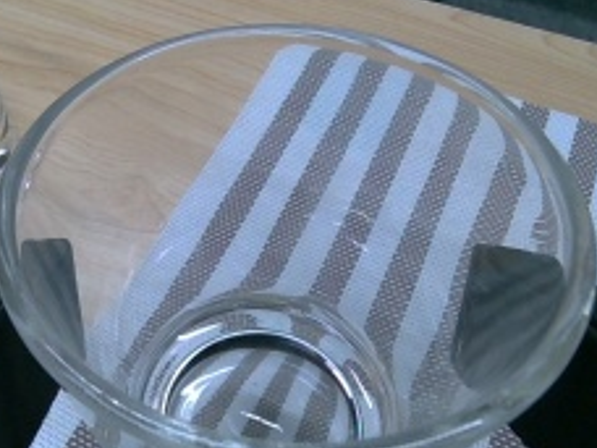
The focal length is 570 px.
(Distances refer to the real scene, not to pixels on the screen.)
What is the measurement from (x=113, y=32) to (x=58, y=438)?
192 mm

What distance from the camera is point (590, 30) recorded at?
1.319 m

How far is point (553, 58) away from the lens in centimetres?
27.7

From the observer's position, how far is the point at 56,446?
0.160 meters

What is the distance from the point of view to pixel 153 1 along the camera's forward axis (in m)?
0.285

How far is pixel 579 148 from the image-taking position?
246 millimetres

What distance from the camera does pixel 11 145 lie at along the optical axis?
0.729 feet

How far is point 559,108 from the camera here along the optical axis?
0.849ft

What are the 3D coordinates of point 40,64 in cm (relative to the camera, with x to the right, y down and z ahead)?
(-12.0, -7.4, 25.5)

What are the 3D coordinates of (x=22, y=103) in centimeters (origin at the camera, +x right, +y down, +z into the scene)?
(-12.2, -5.3, 24.0)

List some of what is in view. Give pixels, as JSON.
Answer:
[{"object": "clear drinking glass", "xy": [294, 299]}]

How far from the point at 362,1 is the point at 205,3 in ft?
0.254

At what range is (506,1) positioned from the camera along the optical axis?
1.361 metres
